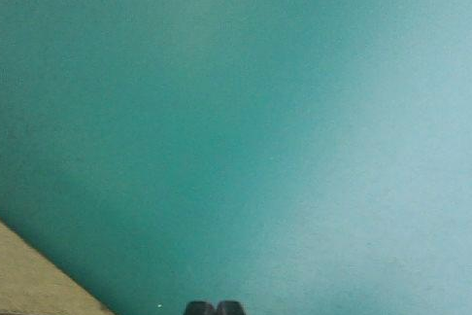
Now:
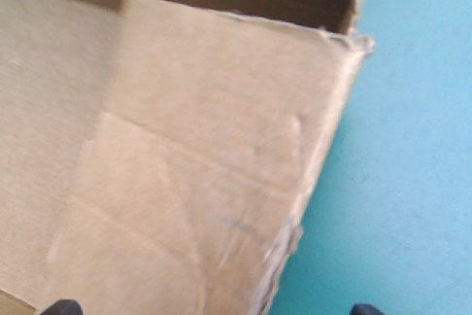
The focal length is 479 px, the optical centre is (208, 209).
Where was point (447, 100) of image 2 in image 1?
out of view
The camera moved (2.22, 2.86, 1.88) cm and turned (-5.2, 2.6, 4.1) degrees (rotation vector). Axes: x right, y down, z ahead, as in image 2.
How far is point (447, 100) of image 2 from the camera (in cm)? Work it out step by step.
In image 1: out of view, so can't triangulate
Estimated depth: about 24.4 cm
